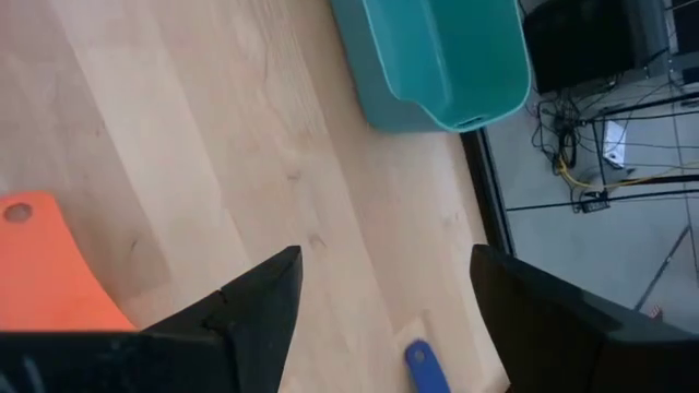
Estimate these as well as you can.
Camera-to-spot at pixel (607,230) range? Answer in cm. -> The spot at pixel (607,230) sits about 279.4 centimeters away.
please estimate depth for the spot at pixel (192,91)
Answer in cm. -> That's 22.4 centimeters.
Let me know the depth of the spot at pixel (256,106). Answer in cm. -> I'd estimate 24.8 centimeters.
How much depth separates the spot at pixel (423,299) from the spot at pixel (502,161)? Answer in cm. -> Depth difference is 164.3 centimeters.
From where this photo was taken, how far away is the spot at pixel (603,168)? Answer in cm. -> That's 248.1 centimeters.
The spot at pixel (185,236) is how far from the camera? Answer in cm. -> I'd estimate 21.9 centimeters.
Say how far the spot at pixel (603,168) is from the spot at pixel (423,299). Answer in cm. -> approx 275.8 centimeters
